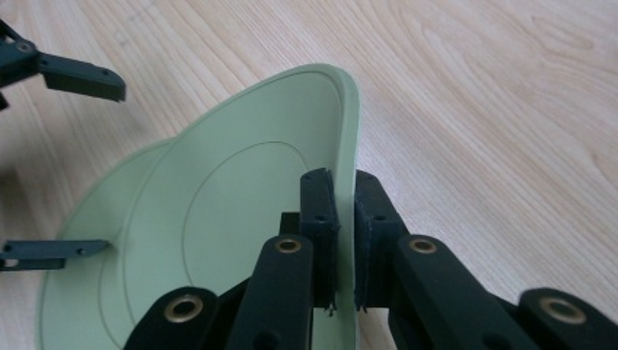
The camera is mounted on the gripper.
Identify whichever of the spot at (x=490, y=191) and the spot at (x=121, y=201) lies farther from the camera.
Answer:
the spot at (x=121, y=201)
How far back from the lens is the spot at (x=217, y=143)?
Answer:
0.173 m
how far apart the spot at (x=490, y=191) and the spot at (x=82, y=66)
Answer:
0.227 m
